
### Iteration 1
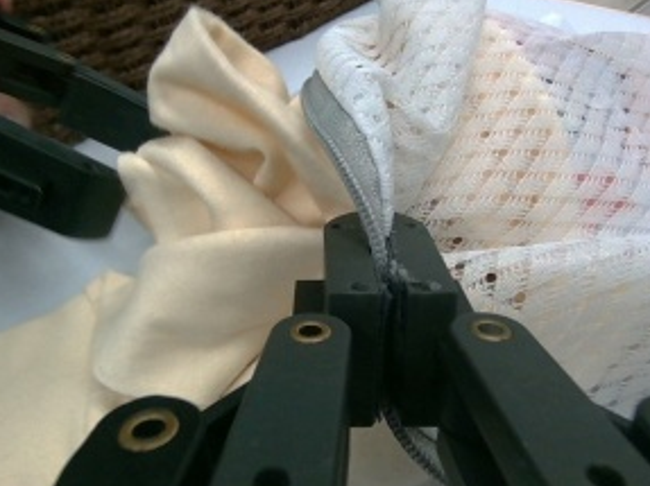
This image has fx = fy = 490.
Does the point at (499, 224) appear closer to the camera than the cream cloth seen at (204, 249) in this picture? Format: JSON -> {"value": false}
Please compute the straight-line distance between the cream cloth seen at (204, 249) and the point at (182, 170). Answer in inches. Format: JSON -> {"value_in": 1.0}

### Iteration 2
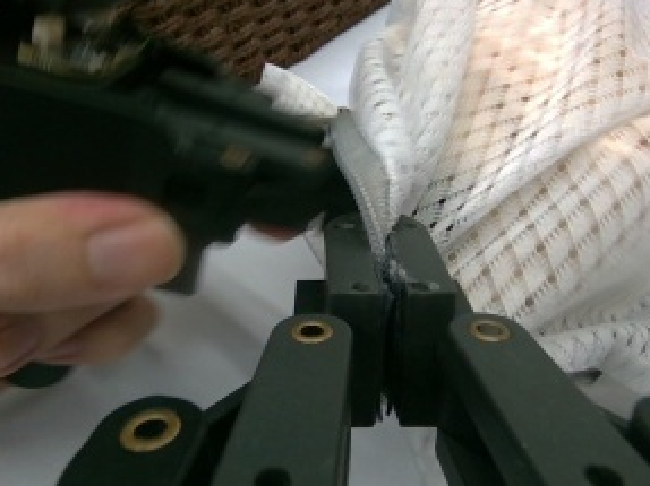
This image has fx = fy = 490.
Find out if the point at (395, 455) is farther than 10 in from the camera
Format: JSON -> {"value": false}
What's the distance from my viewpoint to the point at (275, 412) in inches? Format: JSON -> {"value_in": 2.7}
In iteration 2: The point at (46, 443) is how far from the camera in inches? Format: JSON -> {"value_in": 7.0}
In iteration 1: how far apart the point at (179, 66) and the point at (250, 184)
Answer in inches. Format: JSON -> {"value_in": 1.5}
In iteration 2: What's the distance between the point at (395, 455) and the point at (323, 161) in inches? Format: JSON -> {"value_in": 3.6}
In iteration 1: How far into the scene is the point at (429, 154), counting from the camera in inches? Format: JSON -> {"value_in": 5.5}
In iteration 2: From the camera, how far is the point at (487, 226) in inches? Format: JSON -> {"value_in": 5.2}
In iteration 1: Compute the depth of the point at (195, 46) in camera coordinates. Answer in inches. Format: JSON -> {"value_in": 5.1}
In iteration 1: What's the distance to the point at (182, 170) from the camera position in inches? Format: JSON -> {"value_in": 5.4}
